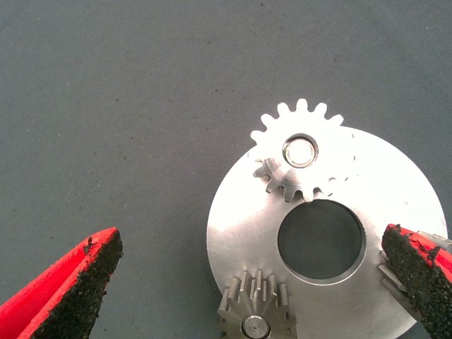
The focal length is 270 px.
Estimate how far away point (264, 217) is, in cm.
16.0
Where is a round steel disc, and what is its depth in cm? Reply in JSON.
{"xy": [241, 234], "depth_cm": 16.1}
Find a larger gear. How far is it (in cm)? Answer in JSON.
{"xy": [303, 152], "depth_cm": 12.1}
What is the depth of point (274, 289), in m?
0.142
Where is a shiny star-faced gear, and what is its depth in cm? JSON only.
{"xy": [254, 314], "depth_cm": 12.8}
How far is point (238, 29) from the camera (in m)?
0.171
